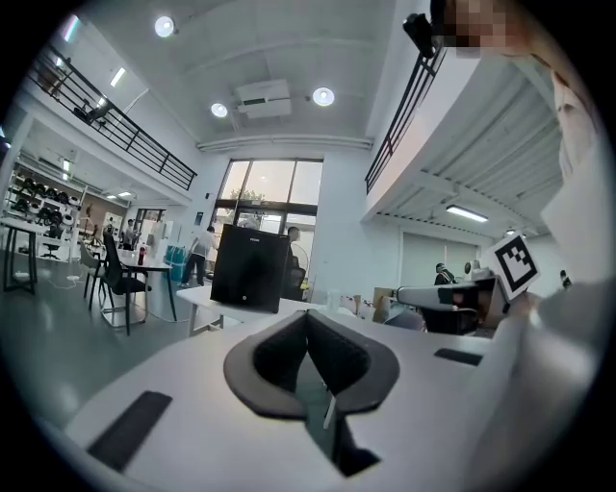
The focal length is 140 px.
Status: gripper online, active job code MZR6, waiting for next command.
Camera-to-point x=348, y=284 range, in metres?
approx. 3.50 m
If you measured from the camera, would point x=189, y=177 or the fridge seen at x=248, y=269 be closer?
the fridge seen at x=248, y=269
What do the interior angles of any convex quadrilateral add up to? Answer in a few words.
360 degrees
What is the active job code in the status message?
The active job code is MZR6.
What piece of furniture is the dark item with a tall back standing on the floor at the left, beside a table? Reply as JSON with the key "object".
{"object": "chair"}
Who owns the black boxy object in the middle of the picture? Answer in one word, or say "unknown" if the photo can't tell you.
Unknown
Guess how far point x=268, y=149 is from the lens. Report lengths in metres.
approx. 4.32 m
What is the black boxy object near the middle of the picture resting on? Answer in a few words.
a white table
